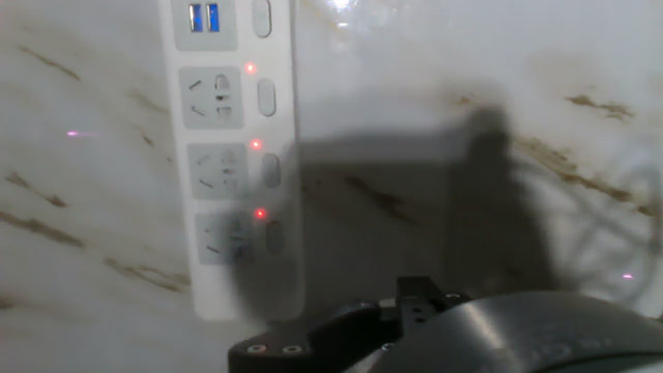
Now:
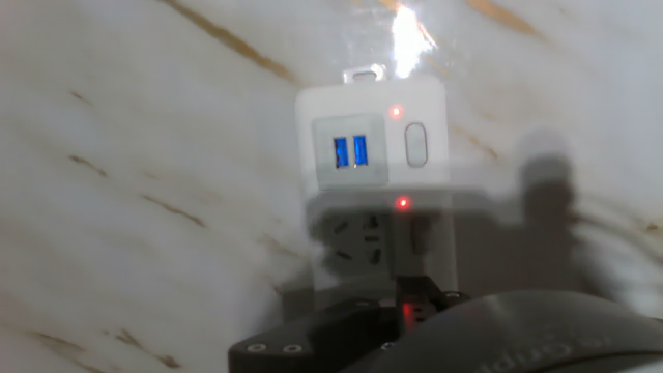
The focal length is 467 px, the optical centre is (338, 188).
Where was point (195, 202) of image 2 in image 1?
[74, 60]
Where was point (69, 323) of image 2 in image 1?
out of view
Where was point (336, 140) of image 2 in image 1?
[191, 5]
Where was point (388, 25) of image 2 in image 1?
out of view
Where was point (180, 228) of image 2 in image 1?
[61, 83]
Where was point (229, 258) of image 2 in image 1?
[106, 114]
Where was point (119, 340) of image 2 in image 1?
[9, 181]
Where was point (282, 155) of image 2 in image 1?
[154, 22]
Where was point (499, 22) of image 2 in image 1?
out of view
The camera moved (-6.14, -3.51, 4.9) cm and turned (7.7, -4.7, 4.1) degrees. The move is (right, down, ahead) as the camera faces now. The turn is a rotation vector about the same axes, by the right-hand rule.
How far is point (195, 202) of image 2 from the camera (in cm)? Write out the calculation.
Same point in image 1: (74, 60)
Lens distortion: small
Without the rotation = (74, 60) rotated by (-7.7, 4.7, -4.1) degrees = (122, 146)
Shift in x = 122 - 195 = -73 px
Pixels from centre = 122 - 338 = -216 px
Depth = (focal length * move right - pixels from centre * move ahead) / shift = (467 * (-6.14) - (-216) * 4.9) / (-73) = (-2867.38 - (-1058.4)) / (-73) = -1808.98 / (-73) = 24.8 cm
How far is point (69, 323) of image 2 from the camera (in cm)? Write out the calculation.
Same point in image 1: out of view, so can't triangulate
Estimated depth: about 27.1 cm
